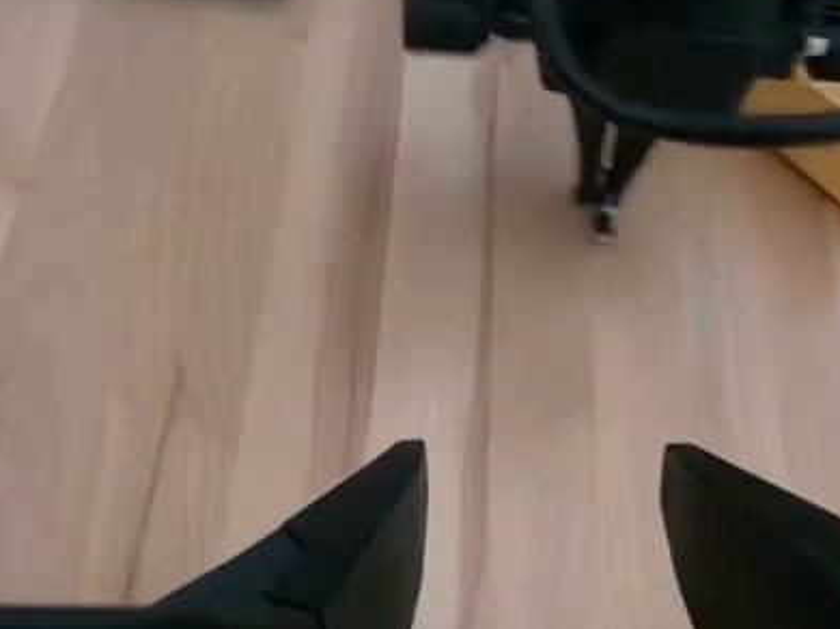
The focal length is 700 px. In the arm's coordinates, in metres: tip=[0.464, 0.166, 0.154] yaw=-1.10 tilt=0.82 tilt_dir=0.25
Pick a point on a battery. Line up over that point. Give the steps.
Battery: pixel (604, 220)
Going straight down, the gripper lands at: (417, 573)
Error right in the picture ≈ 0.078 m
Error up in the picture ≈ 0.153 m
Picture right, in the arm's axes = (cos(yaw), sin(yaw)) = (cos(-1.10), sin(-1.10)) = (0.454, -0.891)
Picture up, in the arm's axes = (-sin(yaw), cos(yaw)) = (0.891, 0.454)
Move = error right × picture right + error up × picture up = 0.078 × (0.454, -0.891) + 0.153 × (0.891, 0.454) = (0.172, 0.000) m
Goal = tip + move = (0.464, 0.166) + (0.172, 0.000) = (0.636, 0.166) m
Distance to move = √(0.172² + 0.000²) = 0.172 m
Lined up before the move (within 0.02 m)? 0.172 ≥ 0.02, so no
